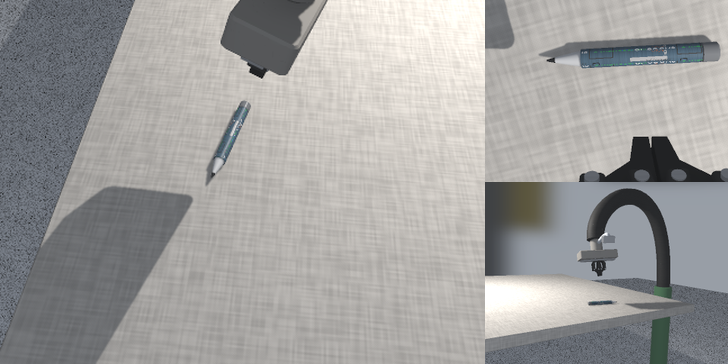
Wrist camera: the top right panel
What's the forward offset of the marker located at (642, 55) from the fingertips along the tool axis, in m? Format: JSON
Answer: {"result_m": 0.090}
